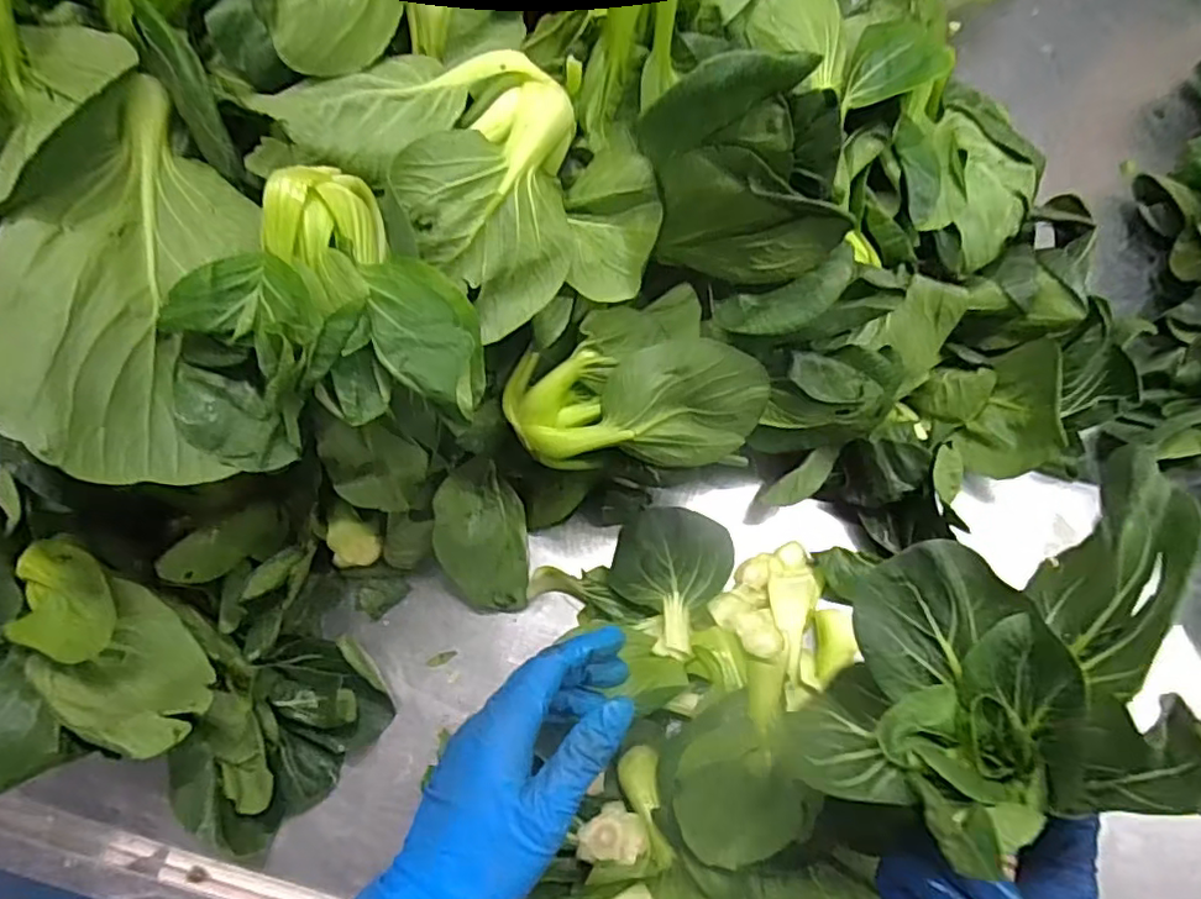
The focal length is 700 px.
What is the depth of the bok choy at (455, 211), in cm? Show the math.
Edge pixels: (247, 99), (639, 286)
Actual size ≈ 21.0 cm
Size in pixels = √((639 − 247)² + (286 − 99)²) = 434 px
Depth = focal length × actual size ÷ size in pixels = 700 × 21.0 ÷ 434 = 33.9 cm
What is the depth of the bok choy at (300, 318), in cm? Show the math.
Edge pixels: (157, 318), (477, 318)
Actual size ≈ 13.9 cm
Size in pixels = 477 − 157 = 320 px
Depth = focal length × actual size ÷ size in pixels = 700 × 13.9 ÷ 320 = 30.4 cm
